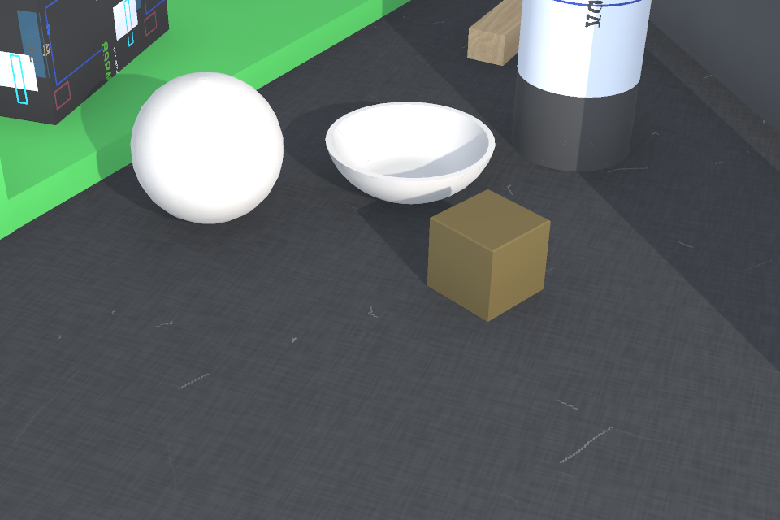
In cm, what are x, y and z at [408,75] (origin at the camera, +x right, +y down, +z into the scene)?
(1.0, -10.4, 66.4)

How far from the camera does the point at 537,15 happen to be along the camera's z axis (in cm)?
54.4

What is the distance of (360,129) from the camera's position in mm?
572

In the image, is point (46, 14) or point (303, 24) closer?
point (46, 14)

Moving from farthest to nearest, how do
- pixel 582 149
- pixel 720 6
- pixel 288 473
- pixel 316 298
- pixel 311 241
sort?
pixel 720 6
pixel 582 149
pixel 311 241
pixel 316 298
pixel 288 473

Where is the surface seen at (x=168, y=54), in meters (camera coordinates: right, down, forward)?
(-0.122, -0.113, 0.644)

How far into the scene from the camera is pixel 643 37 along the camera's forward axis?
55.3 centimetres

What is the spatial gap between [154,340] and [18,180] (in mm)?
123

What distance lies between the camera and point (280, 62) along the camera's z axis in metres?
0.657

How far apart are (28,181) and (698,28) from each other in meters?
0.388

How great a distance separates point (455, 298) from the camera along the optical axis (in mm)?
479

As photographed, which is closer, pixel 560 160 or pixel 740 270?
pixel 740 270

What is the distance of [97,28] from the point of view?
59.2 centimetres

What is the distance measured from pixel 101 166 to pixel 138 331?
126 millimetres

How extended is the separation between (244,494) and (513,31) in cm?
37.7

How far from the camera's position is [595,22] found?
53.2 cm

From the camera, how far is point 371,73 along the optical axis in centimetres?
66.6
